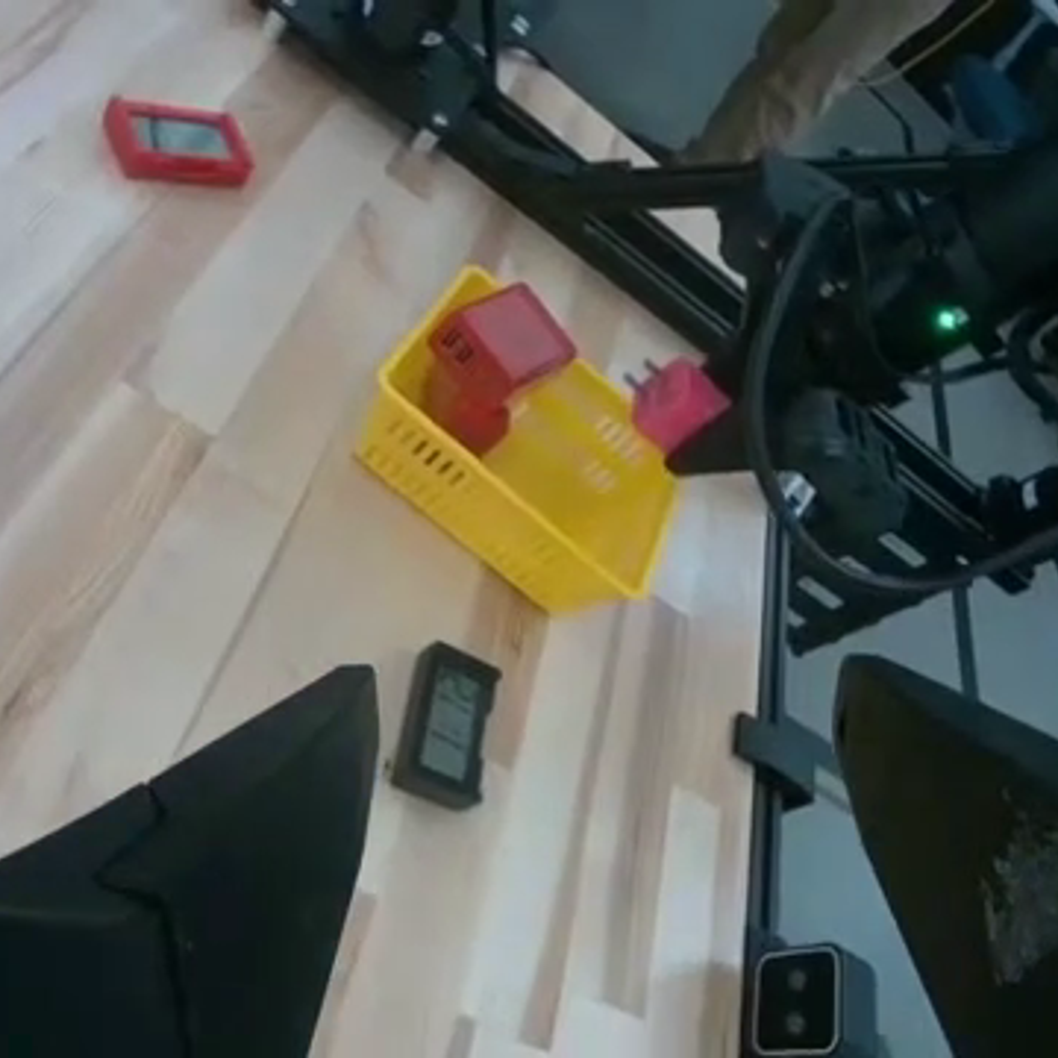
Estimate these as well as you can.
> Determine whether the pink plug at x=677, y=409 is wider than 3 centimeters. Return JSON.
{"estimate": true}
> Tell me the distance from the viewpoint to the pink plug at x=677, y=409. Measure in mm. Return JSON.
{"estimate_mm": 435}
